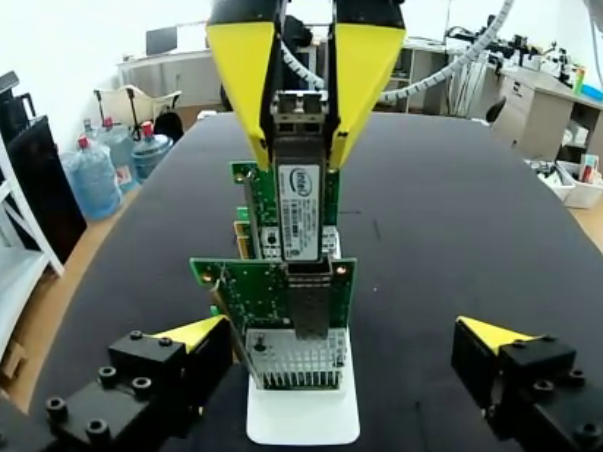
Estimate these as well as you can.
1. Is the point at (174,22) nearer than 4 m to the camera or not? Yes or no?
yes
2. What depth would a depth sensor at the camera report for the optical module at (297,204)?
0.10 m
3. In this photo, does the point at (416,398) lie less than 0.42 m from the point the shot was taken from? Yes or no?
yes
4. Estimate the distance between the camera and the point at (379,442).
0.17 m
5. From the viewpoint of this shot, is the point at (120,183) under 0.9 m away? Yes or no?
no
